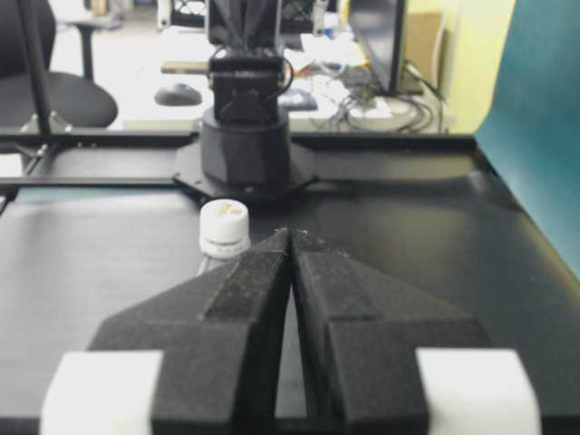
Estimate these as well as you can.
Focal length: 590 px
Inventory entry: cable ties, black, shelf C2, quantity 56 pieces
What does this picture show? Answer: A black gripper with white patches on its fingers points over a dark tabletop toward an object with a white cap, with a robot arm's base and a cluttered desk behind it.
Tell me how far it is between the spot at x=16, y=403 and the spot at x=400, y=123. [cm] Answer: 84.3 centimeters.
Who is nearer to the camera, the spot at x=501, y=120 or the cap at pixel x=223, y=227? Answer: The cap at pixel x=223, y=227.
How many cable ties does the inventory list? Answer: The inventory lists 56 pieces.
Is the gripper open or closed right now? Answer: The gripper is closed.
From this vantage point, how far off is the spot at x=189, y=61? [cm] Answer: 141.7 centimeters.
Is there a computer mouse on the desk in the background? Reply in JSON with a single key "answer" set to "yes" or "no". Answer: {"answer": "yes"}
